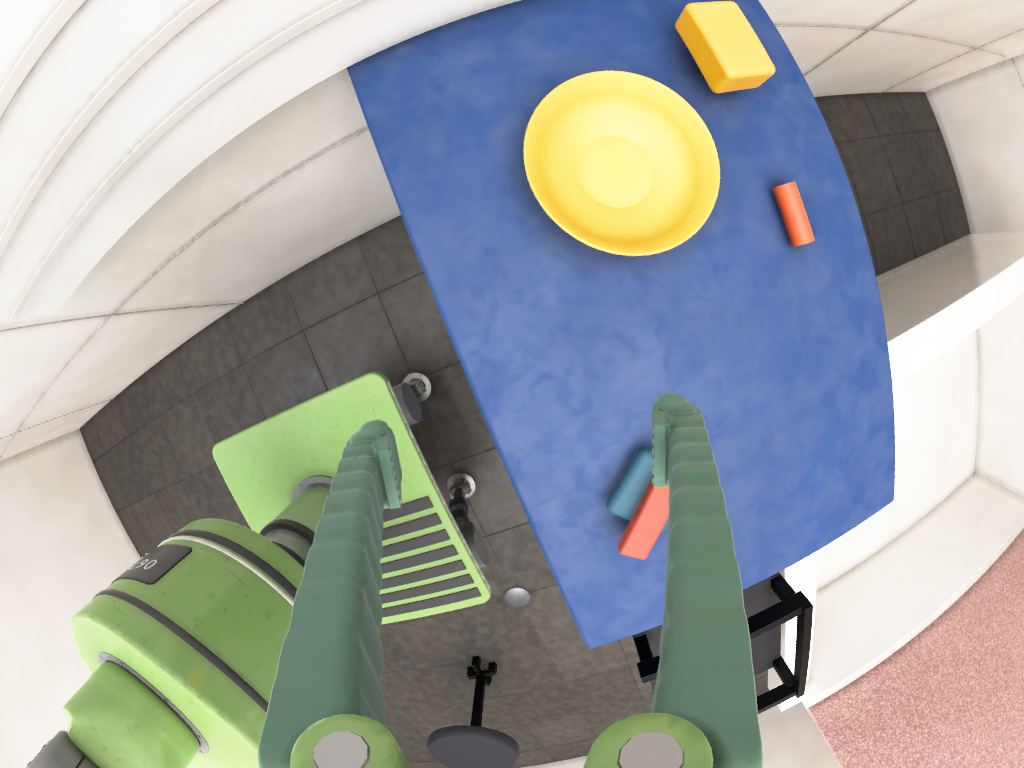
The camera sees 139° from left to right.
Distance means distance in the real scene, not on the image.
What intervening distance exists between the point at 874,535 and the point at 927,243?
1.28m

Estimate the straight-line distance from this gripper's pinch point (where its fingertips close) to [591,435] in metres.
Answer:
0.23

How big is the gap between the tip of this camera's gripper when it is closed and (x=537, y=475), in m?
0.24

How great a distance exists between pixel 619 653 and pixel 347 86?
6.710 feet

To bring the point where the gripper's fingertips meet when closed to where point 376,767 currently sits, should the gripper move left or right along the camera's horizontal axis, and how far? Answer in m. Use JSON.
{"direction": "left", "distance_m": 0.026}

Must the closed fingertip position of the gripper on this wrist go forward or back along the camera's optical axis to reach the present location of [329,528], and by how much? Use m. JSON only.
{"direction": "back", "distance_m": 0.109}

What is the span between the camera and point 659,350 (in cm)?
42.8

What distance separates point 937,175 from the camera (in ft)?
3.47

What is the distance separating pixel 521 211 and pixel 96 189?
518mm

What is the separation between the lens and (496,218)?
1.331 ft

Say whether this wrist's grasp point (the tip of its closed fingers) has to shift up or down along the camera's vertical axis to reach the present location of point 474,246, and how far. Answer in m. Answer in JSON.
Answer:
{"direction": "up", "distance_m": 0.172}

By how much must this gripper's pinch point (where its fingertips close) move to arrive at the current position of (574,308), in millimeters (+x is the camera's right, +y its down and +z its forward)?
(57, -109, 191)

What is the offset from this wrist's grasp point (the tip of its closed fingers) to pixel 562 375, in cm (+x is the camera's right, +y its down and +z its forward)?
(4.6, -4.1, 20.5)

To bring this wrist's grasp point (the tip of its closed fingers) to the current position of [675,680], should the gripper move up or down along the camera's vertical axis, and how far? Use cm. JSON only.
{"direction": "down", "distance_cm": 1.9}

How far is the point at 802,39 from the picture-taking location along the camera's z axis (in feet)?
1.94

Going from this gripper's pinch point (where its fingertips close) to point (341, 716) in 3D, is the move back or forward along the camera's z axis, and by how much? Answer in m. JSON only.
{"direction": "back", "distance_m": 0.181}

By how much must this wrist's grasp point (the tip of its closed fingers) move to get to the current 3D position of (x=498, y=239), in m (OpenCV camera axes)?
(-0.020, -0.178, 0.179)

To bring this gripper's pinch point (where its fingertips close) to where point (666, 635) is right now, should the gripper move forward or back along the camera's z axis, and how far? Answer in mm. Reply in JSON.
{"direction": "back", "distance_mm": 161}

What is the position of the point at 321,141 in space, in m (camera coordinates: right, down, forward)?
(-0.324, -0.412, 0.584)

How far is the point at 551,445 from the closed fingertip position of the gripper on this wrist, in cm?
22.6
